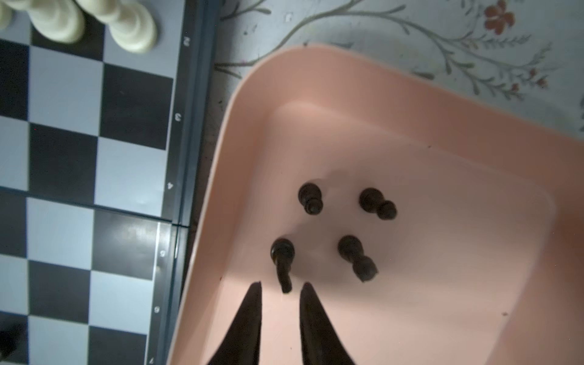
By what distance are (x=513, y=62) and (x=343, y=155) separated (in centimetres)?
9.5

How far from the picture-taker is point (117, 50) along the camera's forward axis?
7.9 cm

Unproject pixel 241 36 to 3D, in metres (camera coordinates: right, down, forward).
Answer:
(-0.019, -0.063, 0.098)

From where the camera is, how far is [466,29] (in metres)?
0.099

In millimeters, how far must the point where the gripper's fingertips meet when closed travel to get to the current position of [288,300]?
26

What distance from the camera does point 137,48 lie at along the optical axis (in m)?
0.075

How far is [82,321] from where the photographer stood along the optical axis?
9.6 centimetres

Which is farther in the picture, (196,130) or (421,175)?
(421,175)

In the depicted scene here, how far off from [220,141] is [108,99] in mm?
56

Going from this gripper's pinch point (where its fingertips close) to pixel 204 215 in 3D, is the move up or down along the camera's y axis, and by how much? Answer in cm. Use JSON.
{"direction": "up", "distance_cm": 3.9}

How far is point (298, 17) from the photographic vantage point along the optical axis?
0.318 ft

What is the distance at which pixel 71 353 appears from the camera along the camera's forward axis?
0.324ft

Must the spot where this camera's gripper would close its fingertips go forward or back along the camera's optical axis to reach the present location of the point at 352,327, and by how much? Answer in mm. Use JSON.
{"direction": "forward", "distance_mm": 24}

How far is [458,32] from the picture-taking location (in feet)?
0.326

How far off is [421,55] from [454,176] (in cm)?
6.0

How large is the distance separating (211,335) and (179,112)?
115mm

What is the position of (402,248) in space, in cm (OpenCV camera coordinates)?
(6.7, 3.6, 11.3)

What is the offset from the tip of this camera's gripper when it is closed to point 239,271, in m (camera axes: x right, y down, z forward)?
(-0.022, -0.002, 0.018)

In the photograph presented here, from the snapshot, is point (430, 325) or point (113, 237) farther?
point (430, 325)

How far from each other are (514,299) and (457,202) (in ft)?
0.226

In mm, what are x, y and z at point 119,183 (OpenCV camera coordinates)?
(-68, 2, 86)

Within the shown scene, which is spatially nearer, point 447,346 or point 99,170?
point 99,170

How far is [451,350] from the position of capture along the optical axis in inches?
4.85

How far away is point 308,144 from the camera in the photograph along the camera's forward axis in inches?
4.07
